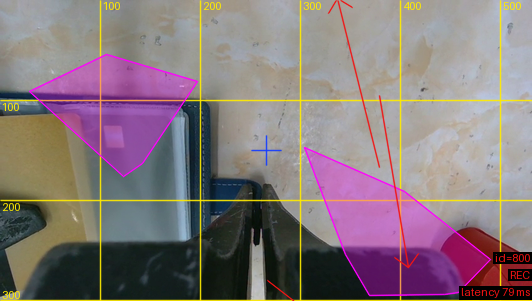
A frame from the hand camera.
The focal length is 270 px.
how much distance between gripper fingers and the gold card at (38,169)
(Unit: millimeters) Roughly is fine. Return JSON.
{"estimate_mm": 104}
